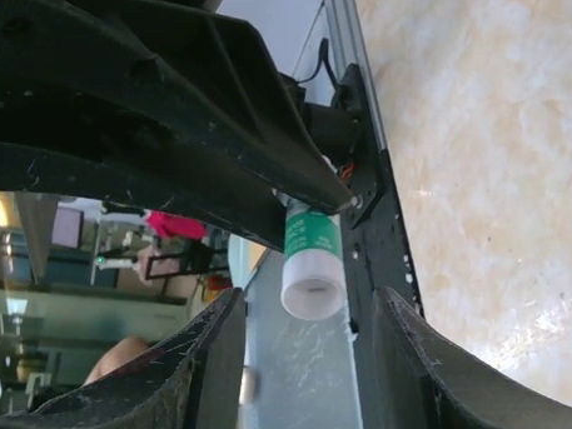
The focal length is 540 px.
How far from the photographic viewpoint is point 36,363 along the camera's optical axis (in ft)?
15.419

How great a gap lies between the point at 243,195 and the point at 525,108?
0.227m

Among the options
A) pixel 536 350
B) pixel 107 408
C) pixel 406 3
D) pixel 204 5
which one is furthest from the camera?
pixel 406 3

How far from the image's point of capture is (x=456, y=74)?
1.398 feet

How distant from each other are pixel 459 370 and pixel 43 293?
4979 mm

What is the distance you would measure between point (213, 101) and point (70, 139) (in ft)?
0.150

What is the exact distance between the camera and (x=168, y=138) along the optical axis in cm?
20.5

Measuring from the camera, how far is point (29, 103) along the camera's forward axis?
0.170m

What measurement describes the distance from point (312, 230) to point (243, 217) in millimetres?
27

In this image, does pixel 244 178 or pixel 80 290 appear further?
pixel 80 290

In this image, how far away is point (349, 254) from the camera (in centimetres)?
56.0

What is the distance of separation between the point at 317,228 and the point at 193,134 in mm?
50

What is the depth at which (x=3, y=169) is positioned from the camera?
0.535 feet

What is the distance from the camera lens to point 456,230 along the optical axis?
39.6cm

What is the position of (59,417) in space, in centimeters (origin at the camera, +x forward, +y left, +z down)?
(6.4, 2.6, 2.4)

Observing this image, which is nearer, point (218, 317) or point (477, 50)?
point (218, 317)

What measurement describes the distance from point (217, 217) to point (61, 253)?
4.665 metres

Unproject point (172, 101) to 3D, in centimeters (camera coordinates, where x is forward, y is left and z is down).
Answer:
(16.0, 3.3, -3.3)

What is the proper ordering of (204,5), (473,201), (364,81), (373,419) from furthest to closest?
1. (364,81)
2. (373,419)
3. (473,201)
4. (204,5)

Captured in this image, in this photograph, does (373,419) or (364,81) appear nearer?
(373,419)

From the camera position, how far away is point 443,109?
0.436 meters

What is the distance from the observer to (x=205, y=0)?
19.6 cm

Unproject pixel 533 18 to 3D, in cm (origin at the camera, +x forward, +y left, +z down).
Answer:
(34.3, -16.2, -12.9)
